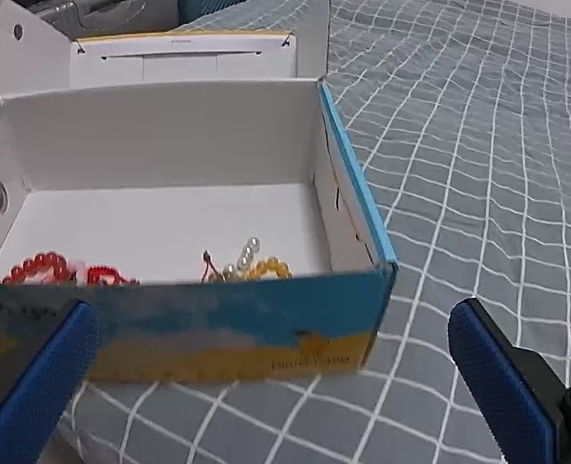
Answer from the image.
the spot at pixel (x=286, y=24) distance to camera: 93.1 cm.
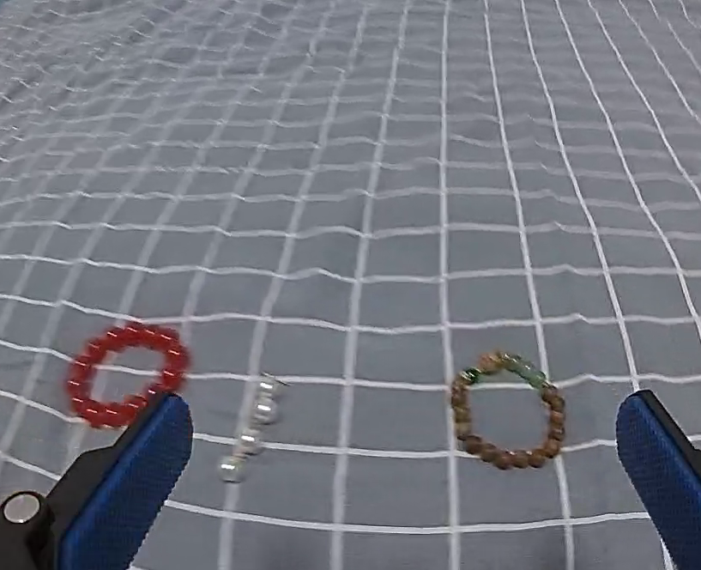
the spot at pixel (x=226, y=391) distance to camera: 26.2 cm.
